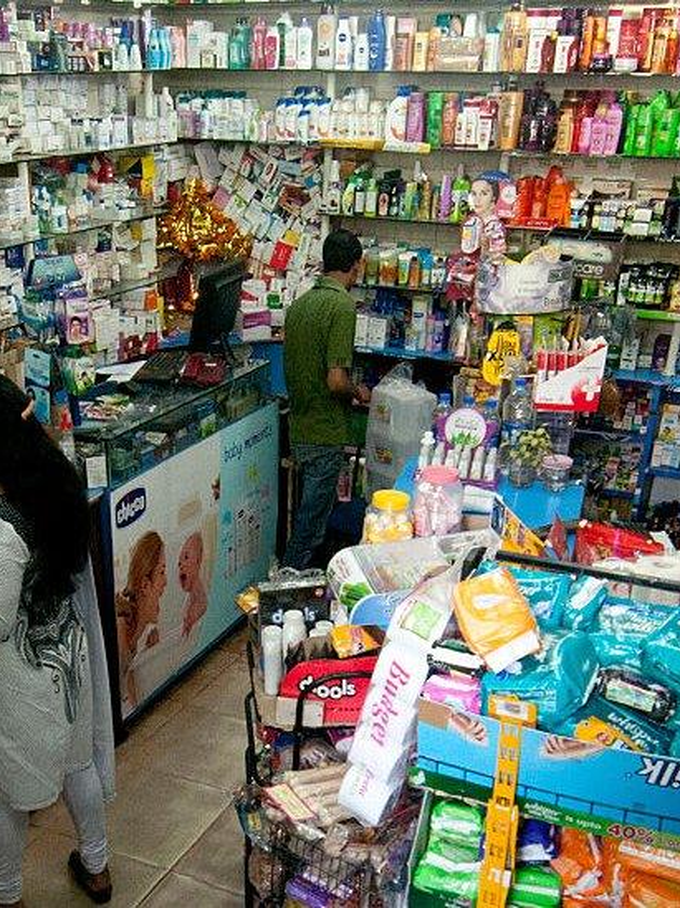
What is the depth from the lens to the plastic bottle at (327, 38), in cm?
648.4
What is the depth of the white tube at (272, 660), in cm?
232.2
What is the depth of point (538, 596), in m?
2.051
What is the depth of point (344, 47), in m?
6.438
